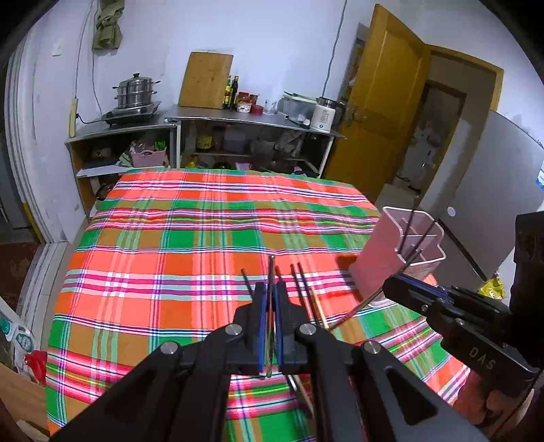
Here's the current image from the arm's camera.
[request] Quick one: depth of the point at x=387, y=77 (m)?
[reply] 1.081
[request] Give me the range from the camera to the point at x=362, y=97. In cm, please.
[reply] 119.0
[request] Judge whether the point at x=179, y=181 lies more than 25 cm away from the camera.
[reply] yes
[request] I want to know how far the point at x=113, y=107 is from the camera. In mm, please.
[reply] 971
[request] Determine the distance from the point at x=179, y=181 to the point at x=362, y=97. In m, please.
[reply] 1.453
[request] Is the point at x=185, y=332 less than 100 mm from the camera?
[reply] no
